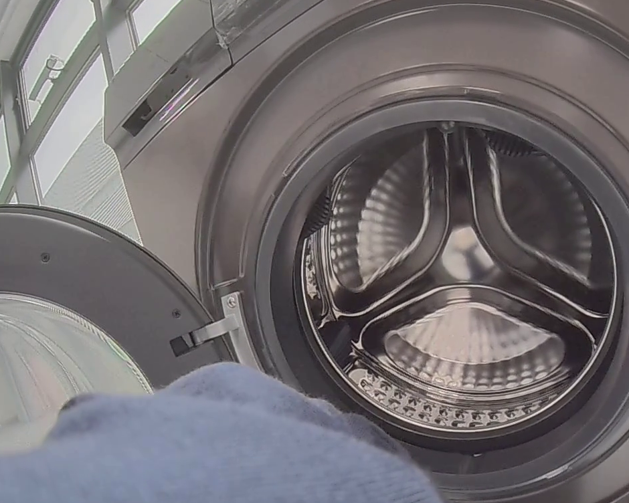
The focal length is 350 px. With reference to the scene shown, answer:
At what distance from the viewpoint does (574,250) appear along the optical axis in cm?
41.4

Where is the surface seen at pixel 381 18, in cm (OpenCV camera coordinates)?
(4.6, -16.4, 22.0)

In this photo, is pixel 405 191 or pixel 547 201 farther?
pixel 405 191

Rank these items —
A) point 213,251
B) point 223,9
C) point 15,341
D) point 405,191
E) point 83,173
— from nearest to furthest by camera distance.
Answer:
point 15,341, point 223,9, point 213,251, point 405,191, point 83,173

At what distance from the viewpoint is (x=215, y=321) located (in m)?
0.35

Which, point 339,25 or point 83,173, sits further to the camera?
point 83,173

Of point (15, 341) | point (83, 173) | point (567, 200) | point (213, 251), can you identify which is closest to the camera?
point (15, 341)

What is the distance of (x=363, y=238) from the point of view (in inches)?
23.22

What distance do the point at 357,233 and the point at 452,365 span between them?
271 mm

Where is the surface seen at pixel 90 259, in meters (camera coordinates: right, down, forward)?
(-0.195, 0.003, 0.273)

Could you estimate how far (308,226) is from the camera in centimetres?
33.4

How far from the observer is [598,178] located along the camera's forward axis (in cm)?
17.2

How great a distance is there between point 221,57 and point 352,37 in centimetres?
11.8

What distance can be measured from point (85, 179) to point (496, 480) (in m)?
2.21

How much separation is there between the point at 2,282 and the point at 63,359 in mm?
94

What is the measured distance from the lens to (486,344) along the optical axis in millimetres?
490

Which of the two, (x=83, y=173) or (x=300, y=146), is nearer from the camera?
(x=300, y=146)

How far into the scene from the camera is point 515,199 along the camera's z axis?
0.45 metres

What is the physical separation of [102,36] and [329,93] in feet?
5.69

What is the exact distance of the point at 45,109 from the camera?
1925mm

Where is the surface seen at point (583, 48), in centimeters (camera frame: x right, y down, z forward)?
(15.9, -12.8, 16.3)

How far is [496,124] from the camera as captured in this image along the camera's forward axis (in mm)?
197

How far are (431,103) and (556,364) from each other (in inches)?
17.89
